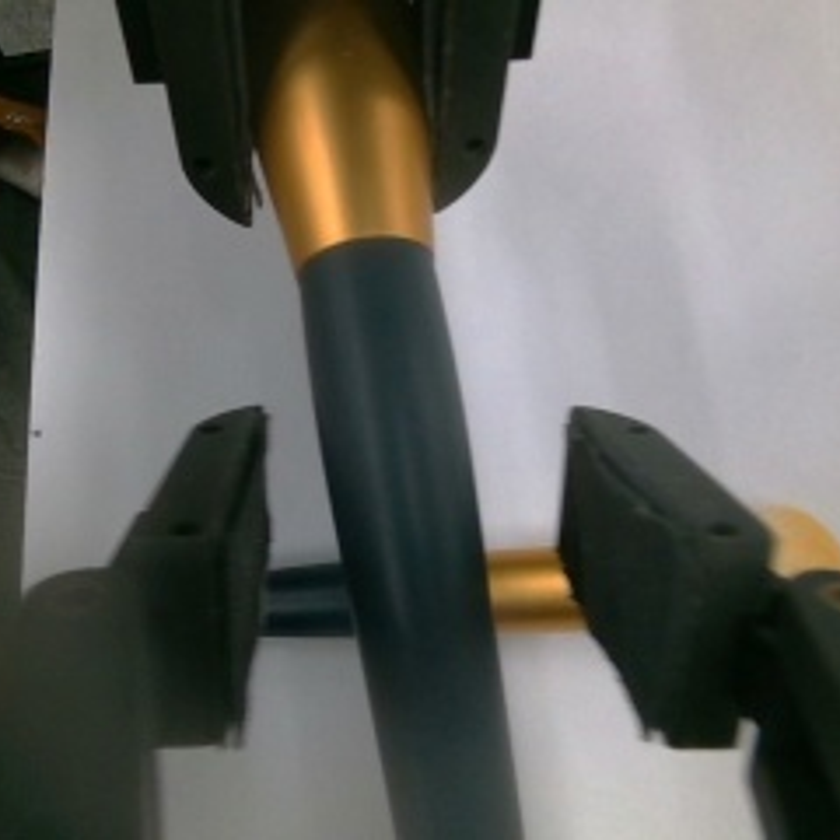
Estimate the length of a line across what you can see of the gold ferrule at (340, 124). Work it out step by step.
Actual size ≈ 2.2 cm
Endpoints: (257, 140), (422, 109)
Size in the image = √((422 - 257)² + (140 - 109)²) = 168 px
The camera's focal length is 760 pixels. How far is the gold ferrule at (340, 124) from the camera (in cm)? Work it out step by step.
Depth = focal length · actual size / size in the image = 760 · 2.2 / 168 = 10.0 cm
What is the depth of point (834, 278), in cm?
17.5
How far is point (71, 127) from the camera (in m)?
0.210
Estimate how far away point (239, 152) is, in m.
0.102
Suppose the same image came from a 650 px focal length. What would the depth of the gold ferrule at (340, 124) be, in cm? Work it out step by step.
Depth = focal length · actual size / size in the image = 650 · 2.2 / 168 = 8.5 cm
